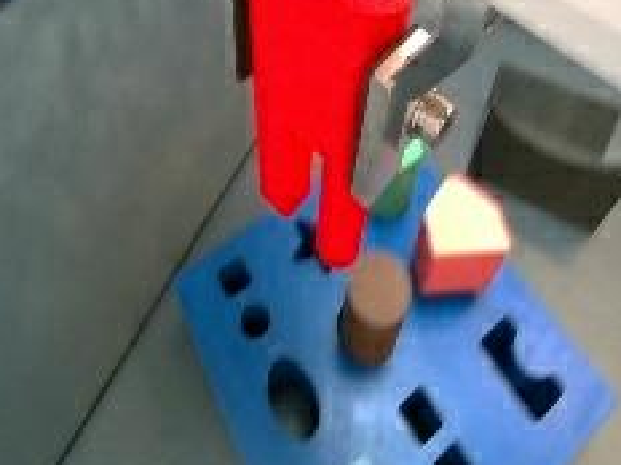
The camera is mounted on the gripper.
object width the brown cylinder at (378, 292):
0.035m
